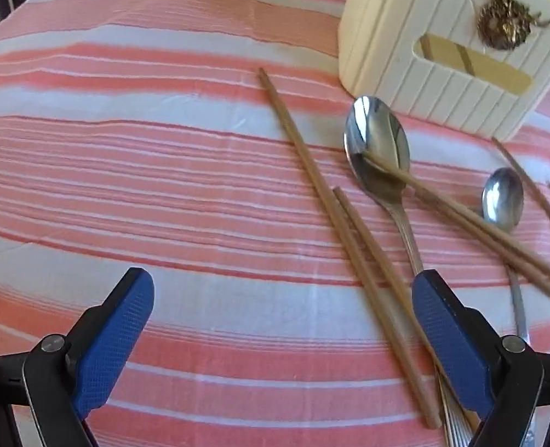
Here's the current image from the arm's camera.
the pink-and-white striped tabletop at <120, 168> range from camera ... 0.165 m
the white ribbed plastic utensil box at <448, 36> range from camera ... 0.160 m
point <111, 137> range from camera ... 0.173 m
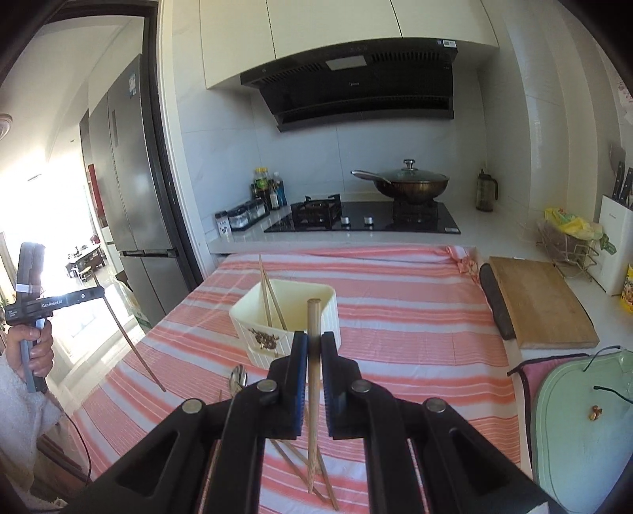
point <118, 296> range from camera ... 3.039 m
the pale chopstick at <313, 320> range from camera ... 0.126 m
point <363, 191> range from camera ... 1.247 m
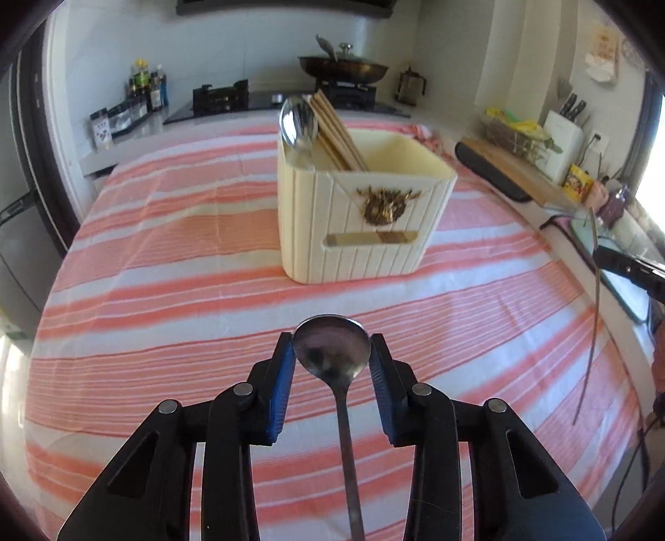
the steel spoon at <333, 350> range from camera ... 0.123 m
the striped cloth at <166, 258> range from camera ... 0.264 m
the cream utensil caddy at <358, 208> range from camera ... 0.205 m
